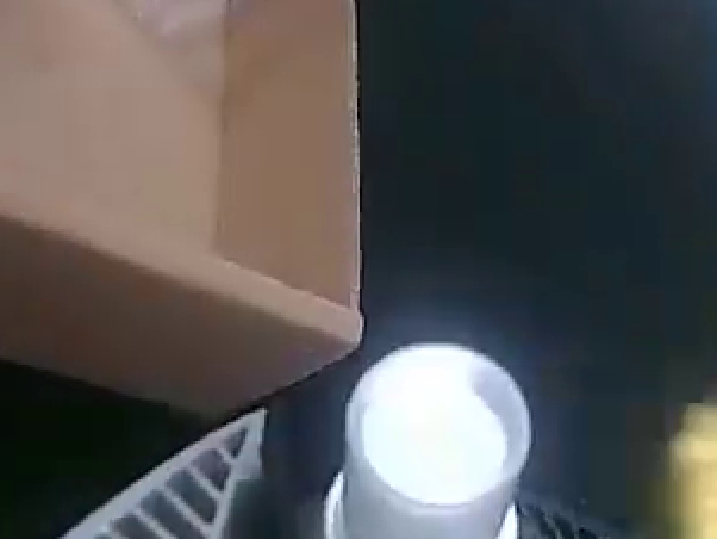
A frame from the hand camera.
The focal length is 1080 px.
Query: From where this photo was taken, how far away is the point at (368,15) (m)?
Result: 0.352 m
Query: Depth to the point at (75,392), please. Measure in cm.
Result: 22.6 cm
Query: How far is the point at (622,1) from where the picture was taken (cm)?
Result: 49.5 cm
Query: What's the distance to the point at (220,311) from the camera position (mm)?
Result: 202 mm
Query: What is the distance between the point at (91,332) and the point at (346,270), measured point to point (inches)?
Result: 2.1 in
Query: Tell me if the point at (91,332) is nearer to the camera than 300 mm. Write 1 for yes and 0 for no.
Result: 1
